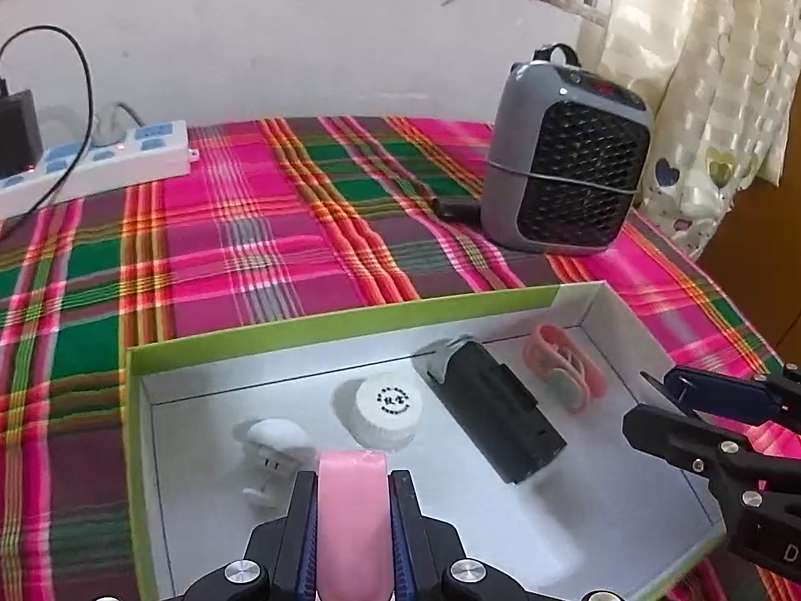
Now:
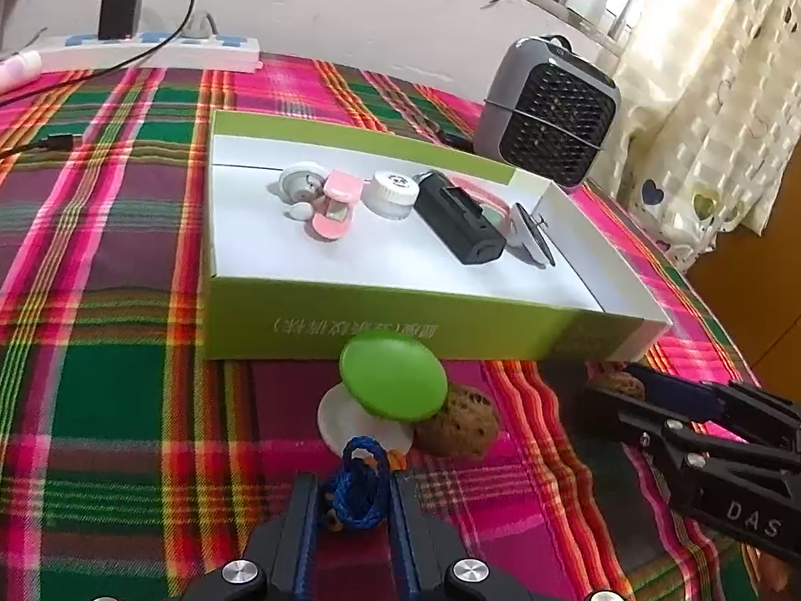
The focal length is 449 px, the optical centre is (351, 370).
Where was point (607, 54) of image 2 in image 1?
[589, 25]
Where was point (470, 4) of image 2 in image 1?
[428, 4]
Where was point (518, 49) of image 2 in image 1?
[520, 82]
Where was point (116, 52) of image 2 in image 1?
[20, 195]
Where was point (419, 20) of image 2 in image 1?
[374, 36]
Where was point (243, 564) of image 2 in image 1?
on the gripper
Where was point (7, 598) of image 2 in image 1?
on the gripper
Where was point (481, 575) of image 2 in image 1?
on the gripper
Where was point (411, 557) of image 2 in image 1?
on the gripper
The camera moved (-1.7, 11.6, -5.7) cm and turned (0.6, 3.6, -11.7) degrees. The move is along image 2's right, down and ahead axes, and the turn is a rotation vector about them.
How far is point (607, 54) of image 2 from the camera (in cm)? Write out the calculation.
In image 1: (589, 25)
Lens distortion: too large to triangulate
Depth by eye ≈ 54.0 cm
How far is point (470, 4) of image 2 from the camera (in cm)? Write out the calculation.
In image 1: (428, 4)
Lens distortion: too large to triangulate
Depth by eye ≈ 47.5 cm
